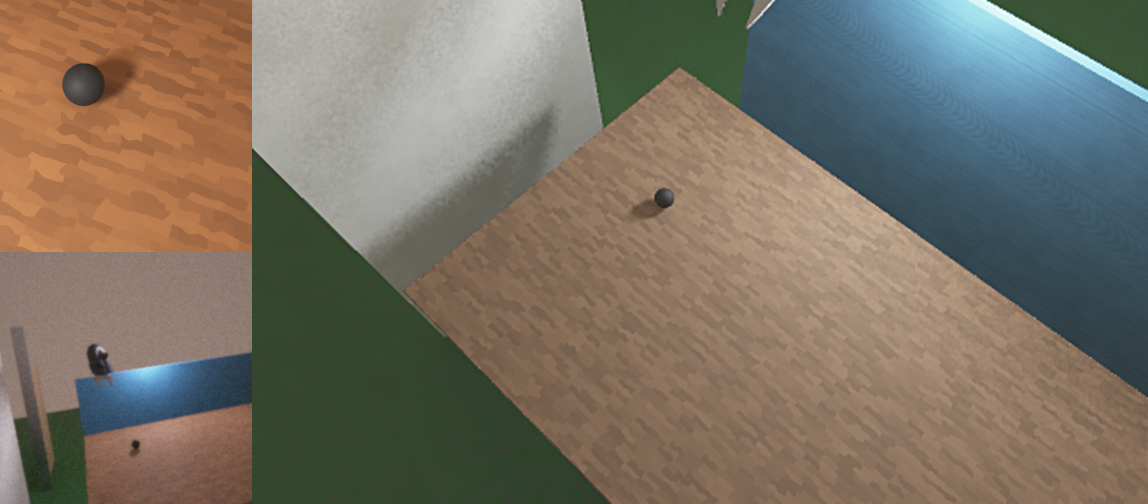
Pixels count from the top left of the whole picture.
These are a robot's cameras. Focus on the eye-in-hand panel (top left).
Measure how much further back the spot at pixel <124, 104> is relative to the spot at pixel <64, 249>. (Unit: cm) ~7.9 cm
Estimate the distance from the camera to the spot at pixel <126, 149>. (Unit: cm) ~42.5 cm
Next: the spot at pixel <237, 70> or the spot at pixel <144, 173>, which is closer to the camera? the spot at pixel <144, 173>
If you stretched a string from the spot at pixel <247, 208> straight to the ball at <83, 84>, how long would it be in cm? ~16.6 cm
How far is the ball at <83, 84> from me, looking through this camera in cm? ~41.1 cm
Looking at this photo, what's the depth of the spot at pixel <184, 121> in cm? ~45.1 cm
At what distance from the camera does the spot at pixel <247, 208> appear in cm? ~41.7 cm
